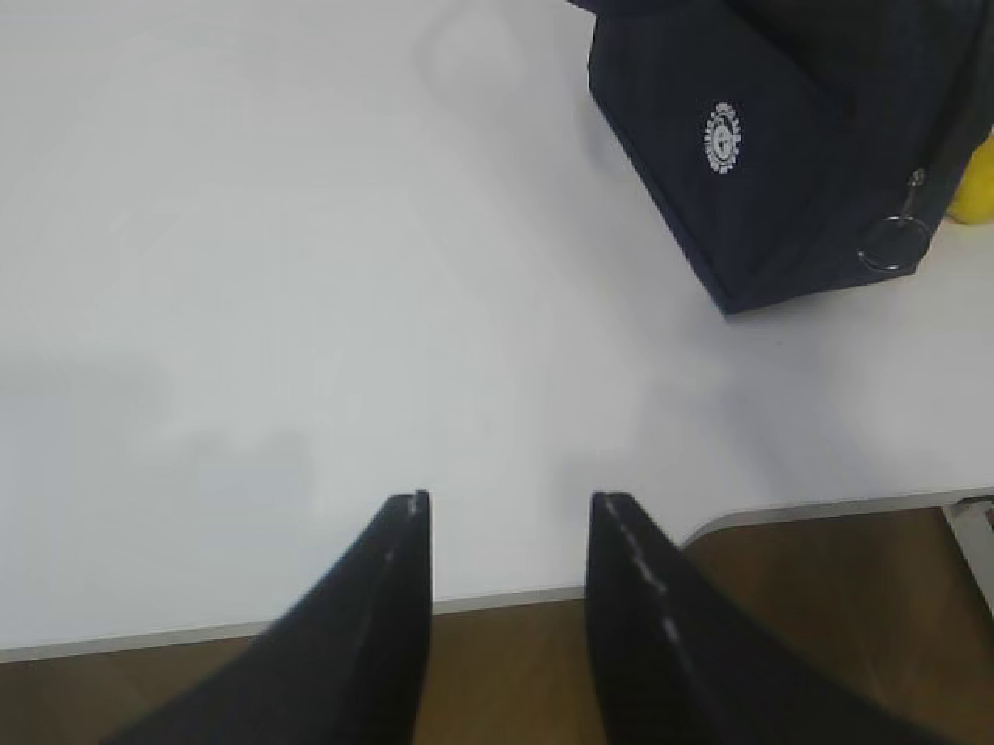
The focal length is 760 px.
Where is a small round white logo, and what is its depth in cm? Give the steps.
Pixel: (718, 138)
Edges: (722, 103), (722, 174)
Apparent size = 174 - 103 = 71 px
Real size ≈ 3.2 cm
Distance from the camera = focal length · real size / apparent size = 760 · 3.2 / 71 = 34.3 cm
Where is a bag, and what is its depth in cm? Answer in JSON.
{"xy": [792, 155], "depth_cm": 32.0}
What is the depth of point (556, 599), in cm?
31.1
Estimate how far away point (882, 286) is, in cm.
41.2
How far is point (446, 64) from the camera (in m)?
0.519
